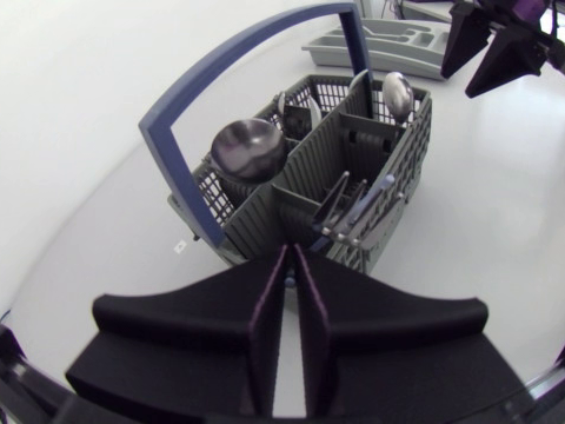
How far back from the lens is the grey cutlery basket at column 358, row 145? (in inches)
It's roughly 9.6 inches from the lens.
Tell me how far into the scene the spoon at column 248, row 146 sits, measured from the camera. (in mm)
Approximately 136 millimeters.
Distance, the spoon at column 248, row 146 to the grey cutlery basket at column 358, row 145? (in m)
roughly 0.140 meters
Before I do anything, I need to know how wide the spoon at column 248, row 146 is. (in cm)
Probably around 4.1 centimeters.
